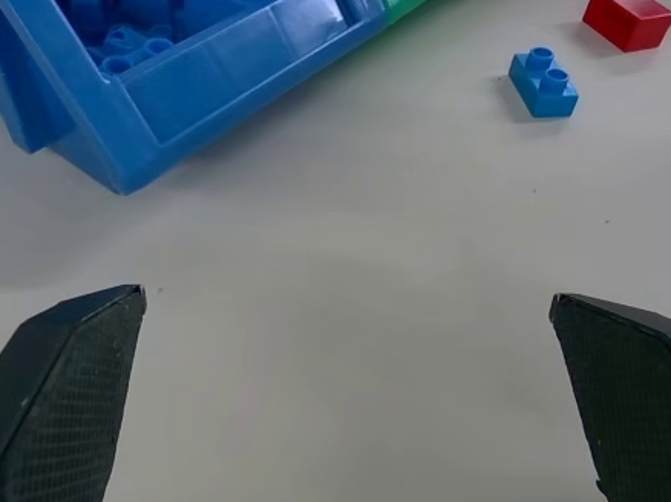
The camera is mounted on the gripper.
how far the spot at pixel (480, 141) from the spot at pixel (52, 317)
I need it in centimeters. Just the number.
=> 18.9
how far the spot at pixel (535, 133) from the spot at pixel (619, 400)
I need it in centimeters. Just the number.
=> 17.3
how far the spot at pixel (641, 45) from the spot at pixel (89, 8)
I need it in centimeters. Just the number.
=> 25.0
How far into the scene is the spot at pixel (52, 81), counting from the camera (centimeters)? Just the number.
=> 15.2
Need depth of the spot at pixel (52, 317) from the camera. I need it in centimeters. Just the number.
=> 7.6
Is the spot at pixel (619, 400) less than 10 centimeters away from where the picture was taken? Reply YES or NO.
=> YES
